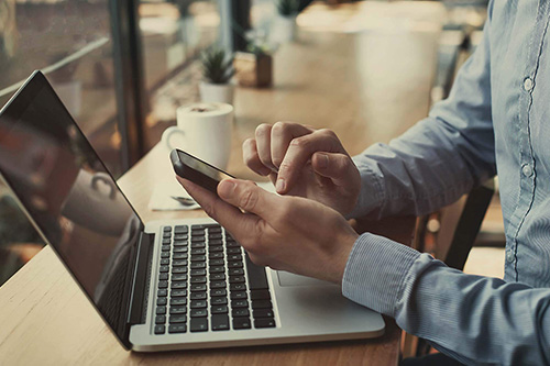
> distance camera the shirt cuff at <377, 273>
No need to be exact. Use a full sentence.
The shirt cuff at <377, 273> appears at a camera distance of 899 millimeters.
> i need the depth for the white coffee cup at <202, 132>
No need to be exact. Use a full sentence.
The white coffee cup at <202, 132> sits 1304 millimeters from the camera.
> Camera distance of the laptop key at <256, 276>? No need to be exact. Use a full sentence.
From the lens, the laptop key at <256, 276> is about 970 millimeters away.
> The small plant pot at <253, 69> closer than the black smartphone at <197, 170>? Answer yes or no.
No
